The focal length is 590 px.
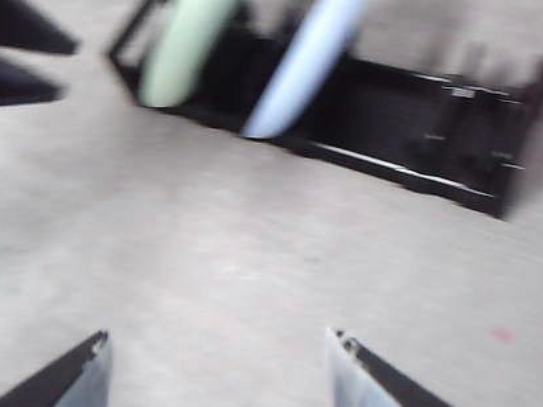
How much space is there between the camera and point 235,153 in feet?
1.962

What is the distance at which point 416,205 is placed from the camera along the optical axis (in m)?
0.531

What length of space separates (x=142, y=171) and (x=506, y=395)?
388 mm

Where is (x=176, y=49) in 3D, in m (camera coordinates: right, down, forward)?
(-0.078, -0.126, 0.489)

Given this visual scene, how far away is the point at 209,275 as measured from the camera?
53.6 centimetres

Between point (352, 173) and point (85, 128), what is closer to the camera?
point (352, 173)

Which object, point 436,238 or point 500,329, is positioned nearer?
point 500,329

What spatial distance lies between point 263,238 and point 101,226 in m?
0.168

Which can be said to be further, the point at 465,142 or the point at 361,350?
the point at 465,142

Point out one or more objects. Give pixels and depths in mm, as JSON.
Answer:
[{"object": "blue plate", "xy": [319, 27], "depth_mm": 431}, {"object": "rack", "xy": [378, 135], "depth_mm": 567}, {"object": "green plate", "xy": [200, 8], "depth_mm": 476}]

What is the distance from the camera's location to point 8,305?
0.562 meters

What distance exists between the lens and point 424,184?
0.523m

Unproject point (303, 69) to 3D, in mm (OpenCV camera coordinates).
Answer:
(22, -96, 436)

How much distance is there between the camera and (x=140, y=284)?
54.4 centimetres

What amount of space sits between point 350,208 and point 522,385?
0.196 metres

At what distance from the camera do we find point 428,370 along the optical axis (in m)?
0.461

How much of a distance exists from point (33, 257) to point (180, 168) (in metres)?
0.172

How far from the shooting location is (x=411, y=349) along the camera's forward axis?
0.471 m
